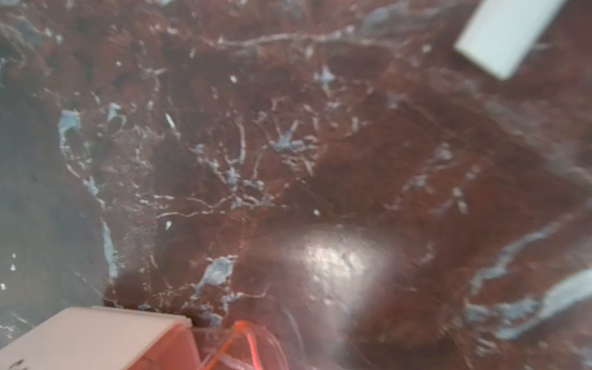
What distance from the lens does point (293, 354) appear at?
11.2 centimetres

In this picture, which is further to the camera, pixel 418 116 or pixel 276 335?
pixel 276 335

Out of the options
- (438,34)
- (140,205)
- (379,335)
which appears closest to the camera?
(438,34)

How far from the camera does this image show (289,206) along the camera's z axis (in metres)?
0.099

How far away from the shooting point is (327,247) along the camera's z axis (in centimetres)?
9.7

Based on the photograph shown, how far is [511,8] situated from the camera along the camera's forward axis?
6.0cm

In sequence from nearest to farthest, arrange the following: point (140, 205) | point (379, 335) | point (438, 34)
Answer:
1. point (438, 34)
2. point (379, 335)
3. point (140, 205)

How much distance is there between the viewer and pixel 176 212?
0.115 metres

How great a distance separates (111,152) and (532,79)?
4.58 inches

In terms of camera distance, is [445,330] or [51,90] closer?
[445,330]

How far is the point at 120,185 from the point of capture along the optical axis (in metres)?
0.122

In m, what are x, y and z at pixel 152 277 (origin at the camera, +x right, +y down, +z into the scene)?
(-0.050, 0.031, 0.128)

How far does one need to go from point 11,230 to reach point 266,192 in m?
0.115

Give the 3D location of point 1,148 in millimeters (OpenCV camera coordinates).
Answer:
(-102, -10, 139)

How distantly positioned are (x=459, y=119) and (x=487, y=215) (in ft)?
0.072

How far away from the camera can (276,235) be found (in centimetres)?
10.3

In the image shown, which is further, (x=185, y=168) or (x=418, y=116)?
(x=185, y=168)

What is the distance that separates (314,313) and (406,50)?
0.234 feet

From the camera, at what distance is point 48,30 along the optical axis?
0.116 metres

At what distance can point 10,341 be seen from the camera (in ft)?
0.583

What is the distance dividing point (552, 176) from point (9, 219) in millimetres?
184

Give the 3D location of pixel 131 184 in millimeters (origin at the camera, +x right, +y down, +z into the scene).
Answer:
(-51, 1, 120)

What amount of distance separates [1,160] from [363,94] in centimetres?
13.4
